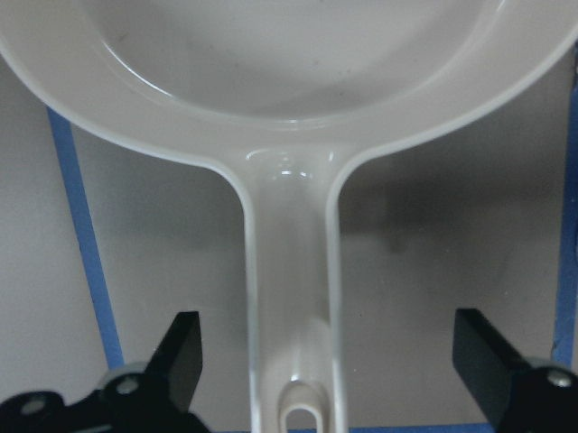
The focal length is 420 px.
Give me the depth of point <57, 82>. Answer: About 0.167 m.
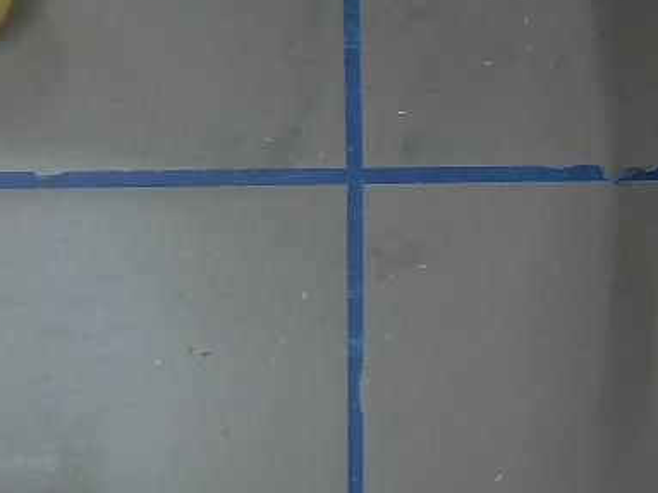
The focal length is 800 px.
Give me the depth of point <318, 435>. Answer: About 0.508 m.
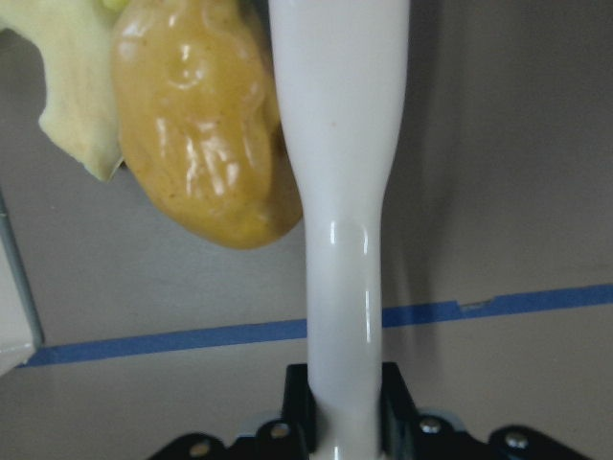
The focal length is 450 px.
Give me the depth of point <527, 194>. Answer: About 0.186 m.
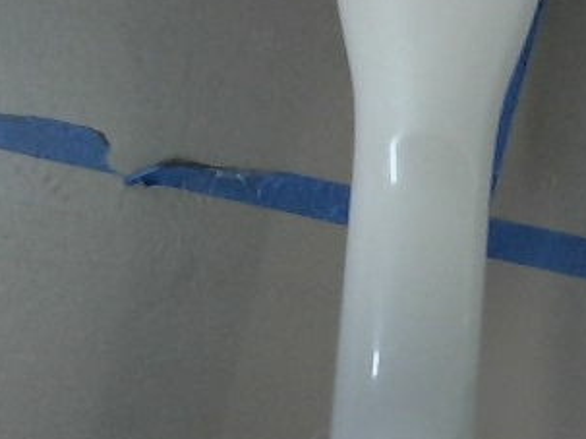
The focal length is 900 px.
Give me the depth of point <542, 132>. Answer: About 0.195 m.
